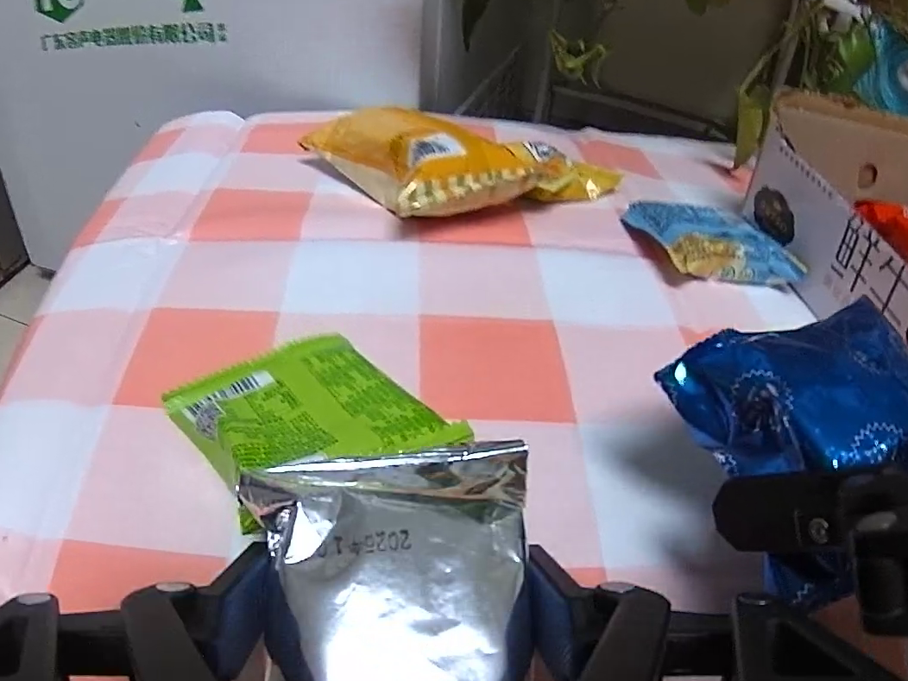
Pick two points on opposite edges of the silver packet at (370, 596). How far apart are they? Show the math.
Real size ~ 5.2 cm
Edges: (269, 606), (526, 583)
Apparent size = sqrt((526 - 269)**2 + (606 - 583)**2) = 258 px
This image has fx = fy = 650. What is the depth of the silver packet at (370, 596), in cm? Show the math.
Depth = focal length * real size / apparent size = 650 * 5.2 / 258 = 13.1 cm
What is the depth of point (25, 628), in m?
0.080
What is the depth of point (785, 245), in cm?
29.1
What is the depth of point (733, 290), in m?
0.284
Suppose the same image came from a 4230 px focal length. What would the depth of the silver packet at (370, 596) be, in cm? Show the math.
Depth = focal length * real size / apparent size = 4230 * 5.2 / 258 = 85.3 cm
